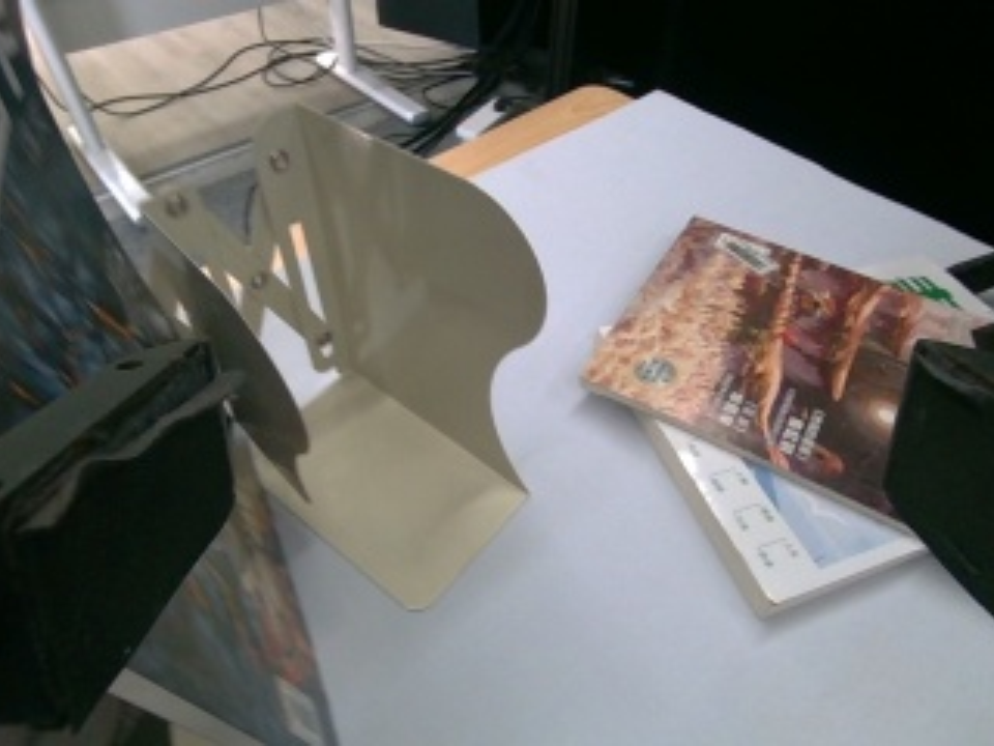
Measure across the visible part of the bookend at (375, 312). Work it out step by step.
Actual size: about 21.9 cm
Opposite edges: (286, 114), (481, 548)
Apparent size = sqrt((481 - 286)^2 + (548 - 114)^2) = 476 px
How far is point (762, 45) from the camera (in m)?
1.370
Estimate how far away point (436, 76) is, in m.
2.080
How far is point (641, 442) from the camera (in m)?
0.381
